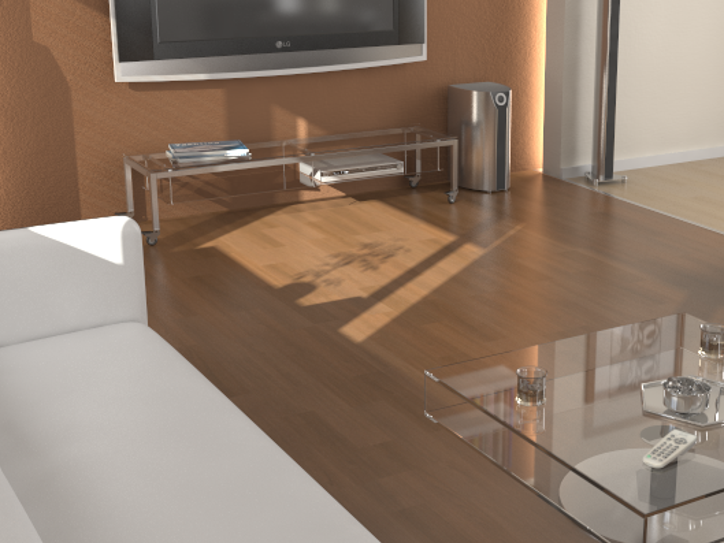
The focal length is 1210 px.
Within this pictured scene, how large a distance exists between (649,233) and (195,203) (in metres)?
2.17

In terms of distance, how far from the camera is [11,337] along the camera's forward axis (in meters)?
3.26

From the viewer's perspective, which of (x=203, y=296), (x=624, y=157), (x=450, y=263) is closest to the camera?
(x=203, y=296)

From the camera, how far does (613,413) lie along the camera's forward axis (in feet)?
9.52

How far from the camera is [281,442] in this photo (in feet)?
11.5

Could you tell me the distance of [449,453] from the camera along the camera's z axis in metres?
3.40

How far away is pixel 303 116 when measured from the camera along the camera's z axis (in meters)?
6.08

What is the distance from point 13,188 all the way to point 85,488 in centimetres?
333

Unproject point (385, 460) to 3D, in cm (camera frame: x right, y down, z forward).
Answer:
(7, 52, 337)

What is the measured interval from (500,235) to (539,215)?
16.7 inches

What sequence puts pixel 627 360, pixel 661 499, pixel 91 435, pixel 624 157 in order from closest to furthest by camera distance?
pixel 661 499
pixel 91 435
pixel 627 360
pixel 624 157

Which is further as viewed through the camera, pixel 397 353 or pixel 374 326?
pixel 374 326

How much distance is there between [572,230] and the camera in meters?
5.58

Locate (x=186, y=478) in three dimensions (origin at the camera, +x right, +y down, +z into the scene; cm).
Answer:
(-35, 41, 248)

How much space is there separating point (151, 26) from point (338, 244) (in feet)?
4.23

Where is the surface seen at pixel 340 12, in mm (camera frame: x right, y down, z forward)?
(-105, -1260, 5917)

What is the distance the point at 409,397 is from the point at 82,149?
251 centimetres

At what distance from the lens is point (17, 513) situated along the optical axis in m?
1.80

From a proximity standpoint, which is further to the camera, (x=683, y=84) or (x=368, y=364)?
(x=683, y=84)

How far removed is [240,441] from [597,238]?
315 centimetres

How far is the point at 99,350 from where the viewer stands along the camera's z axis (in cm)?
317

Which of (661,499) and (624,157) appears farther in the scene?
(624,157)

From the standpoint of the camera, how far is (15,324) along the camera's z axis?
326 cm
